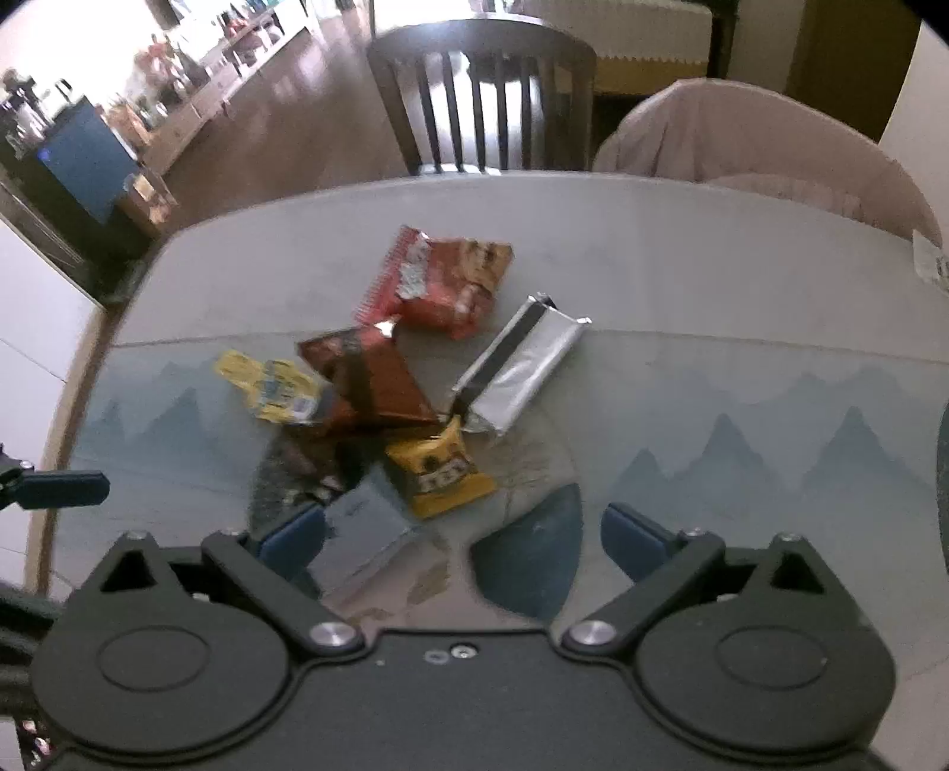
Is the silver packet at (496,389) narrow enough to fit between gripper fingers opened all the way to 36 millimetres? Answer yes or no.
no
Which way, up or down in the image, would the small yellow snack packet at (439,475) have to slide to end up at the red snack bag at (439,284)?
up
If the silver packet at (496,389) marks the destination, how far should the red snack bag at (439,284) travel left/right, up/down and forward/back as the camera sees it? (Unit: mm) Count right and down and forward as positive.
[+41, +81, -29]
